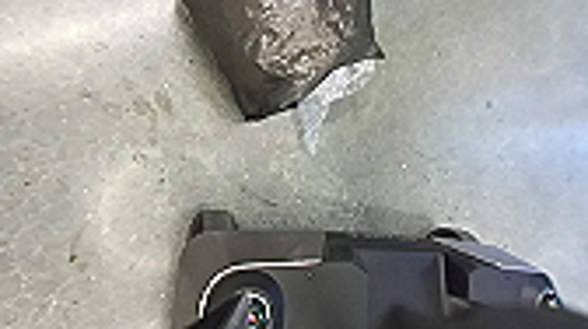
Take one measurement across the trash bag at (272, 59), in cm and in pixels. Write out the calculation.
Physical span ≈ 28.7 cm
Edge pixels: (215, 59), (379, 59)
Span in pixels = 379 − 215 = 164 px
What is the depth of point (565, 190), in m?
1.098
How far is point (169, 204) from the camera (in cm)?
63.7
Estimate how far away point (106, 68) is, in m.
0.587
